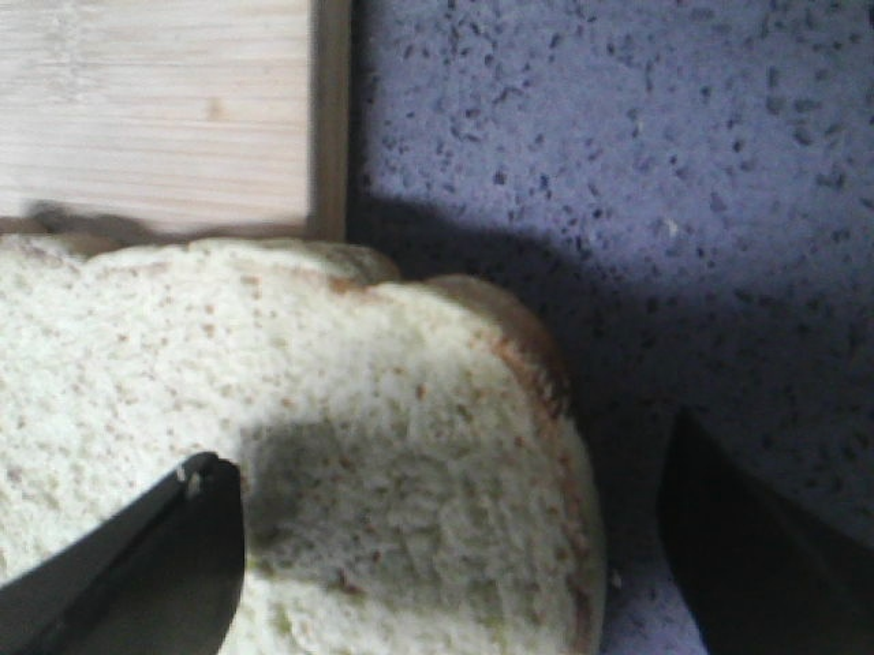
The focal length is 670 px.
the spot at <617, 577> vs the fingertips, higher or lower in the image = Lower
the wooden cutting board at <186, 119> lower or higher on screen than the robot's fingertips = Higher
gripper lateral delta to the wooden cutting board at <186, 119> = 5.6cm left
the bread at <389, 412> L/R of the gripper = Left
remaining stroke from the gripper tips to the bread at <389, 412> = 0.7cm
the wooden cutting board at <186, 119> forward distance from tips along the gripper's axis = 5.0cm
